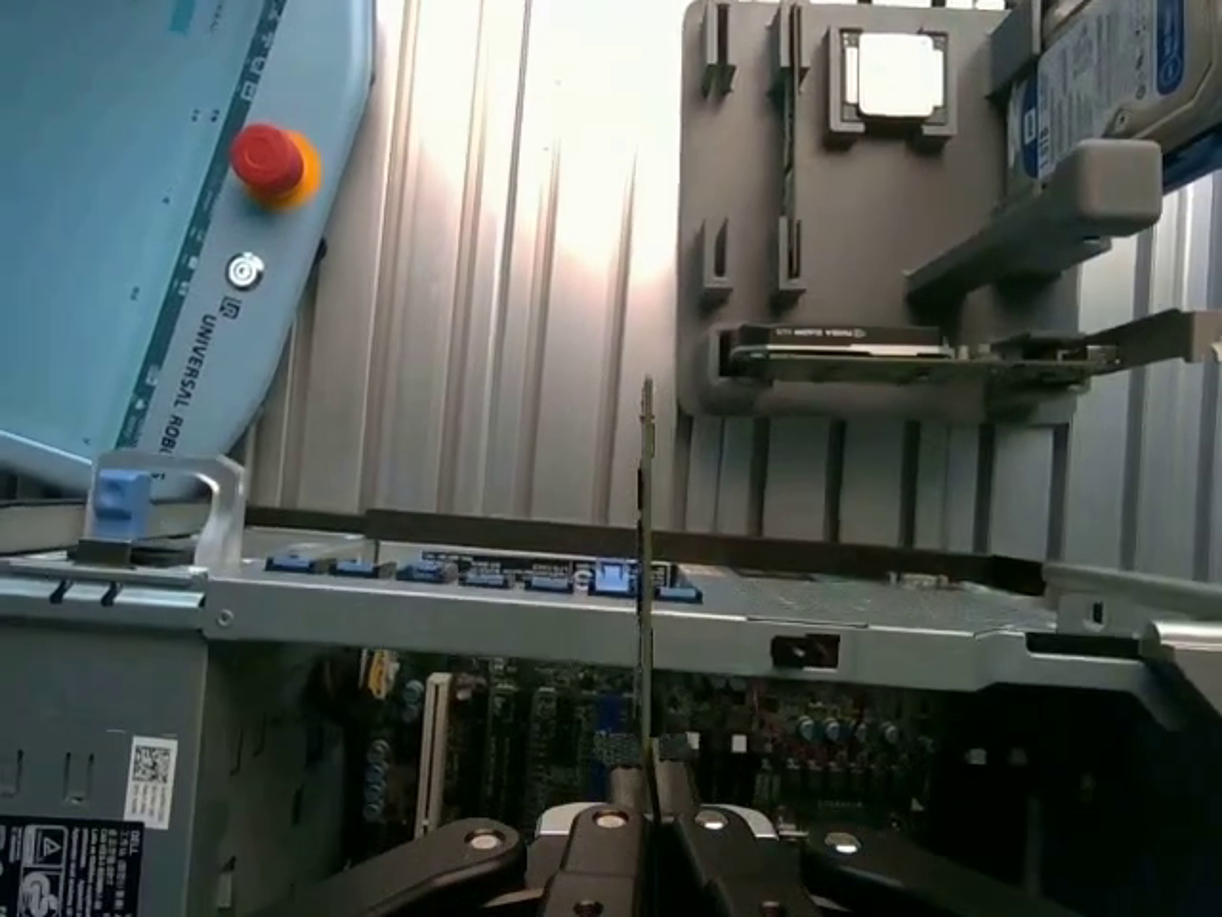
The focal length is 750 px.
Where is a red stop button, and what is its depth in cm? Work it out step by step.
Position in the image: (264, 153)
Edge pixels: (243, 179), (292, 140)
Apparent span = √((292 - 243)² + (179 - 140)²) = 63 px
Real span ≈ 2.7 cm
Distance from the camera = focal length · real span / apparent span = 750 · 2.7 / 63 = 32.1 cm
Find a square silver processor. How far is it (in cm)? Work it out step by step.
Position in the image: (892, 67)
Edge pixels: (844, 75), (944, 75)
Apparent span = 944 - 844 = 100 px
Real span ≈ 5.1 cm
Distance from the camera = focal length · real span / apparent span = 750 · 5.1 / 100 = 38.2 cm
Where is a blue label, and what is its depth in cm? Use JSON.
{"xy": [1169, 42], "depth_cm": 27.9}
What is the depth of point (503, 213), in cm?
38.7
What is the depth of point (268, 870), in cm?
27.6
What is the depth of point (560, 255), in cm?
38.6
